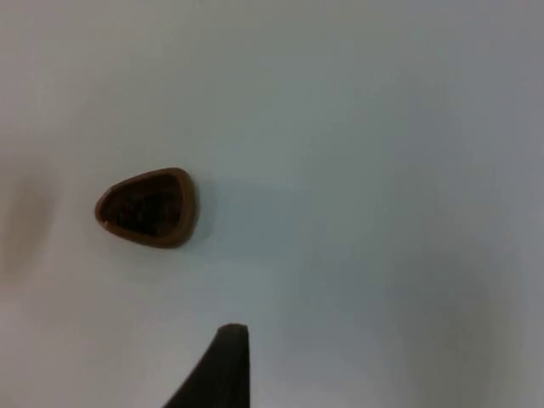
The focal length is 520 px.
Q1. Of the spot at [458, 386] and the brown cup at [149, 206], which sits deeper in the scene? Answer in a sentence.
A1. Of the spot at [458, 386] and the brown cup at [149, 206], the more remote from the camera is the brown cup at [149, 206].

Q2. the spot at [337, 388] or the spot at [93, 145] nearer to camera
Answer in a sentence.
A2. Looking at the spot at [337, 388] and the spot at [93, 145], the camera sits closer to the spot at [337, 388].

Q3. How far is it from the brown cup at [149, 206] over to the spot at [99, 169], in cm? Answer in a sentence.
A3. The real-world distance between the brown cup at [149, 206] and the spot at [99, 169] is approximately 7.4 centimetres.

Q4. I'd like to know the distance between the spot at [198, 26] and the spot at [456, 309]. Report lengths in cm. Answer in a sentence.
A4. The spot at [456, 309] lies at a distance from the spot at [198, 26] of about 37.8 centimetres.

